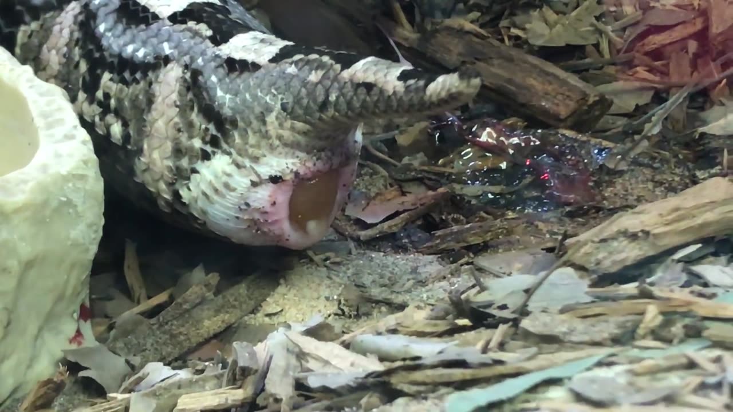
- the log @ 507,75 real width: 3.6 cm
- camera depth of the dried leaf @ 515,385: 44.0 cm
